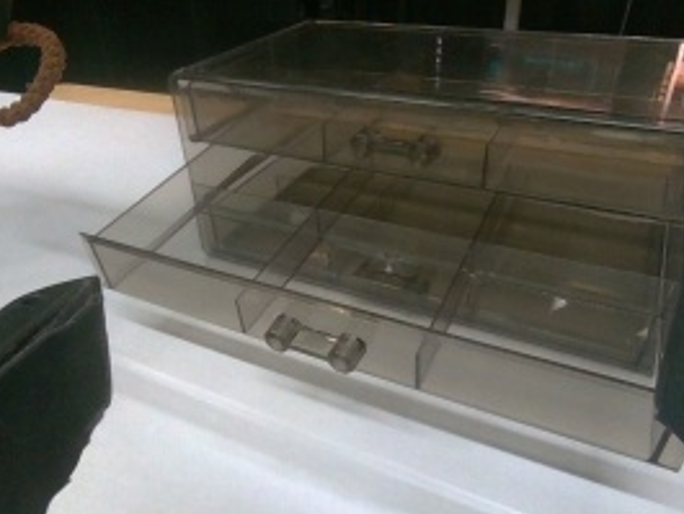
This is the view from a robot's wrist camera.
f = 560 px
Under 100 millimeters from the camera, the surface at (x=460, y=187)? No.
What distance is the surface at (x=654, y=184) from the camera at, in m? 0.199 meters.
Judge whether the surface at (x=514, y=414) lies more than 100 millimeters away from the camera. Yes.
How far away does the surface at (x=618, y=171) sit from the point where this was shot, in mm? 202 millimeters.
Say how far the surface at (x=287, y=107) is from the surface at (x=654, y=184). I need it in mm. 147 millimeters.
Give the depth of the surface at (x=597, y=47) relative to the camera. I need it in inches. 11.3 inches.
